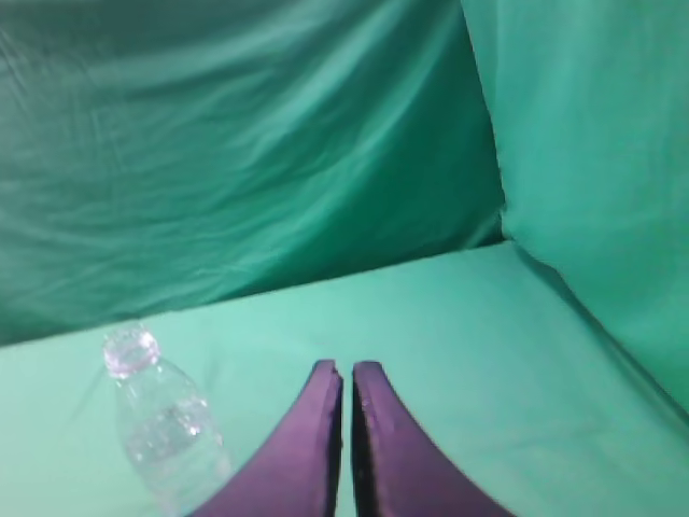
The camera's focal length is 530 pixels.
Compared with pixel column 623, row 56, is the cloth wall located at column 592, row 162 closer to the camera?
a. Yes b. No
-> b
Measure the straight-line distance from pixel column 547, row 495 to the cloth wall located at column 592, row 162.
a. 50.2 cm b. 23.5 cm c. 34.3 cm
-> b
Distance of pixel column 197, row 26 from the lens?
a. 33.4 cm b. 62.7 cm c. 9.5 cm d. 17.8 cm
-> b
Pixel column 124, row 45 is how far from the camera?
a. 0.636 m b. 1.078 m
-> a
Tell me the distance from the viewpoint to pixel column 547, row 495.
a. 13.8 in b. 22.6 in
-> a
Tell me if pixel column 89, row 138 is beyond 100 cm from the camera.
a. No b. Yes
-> a
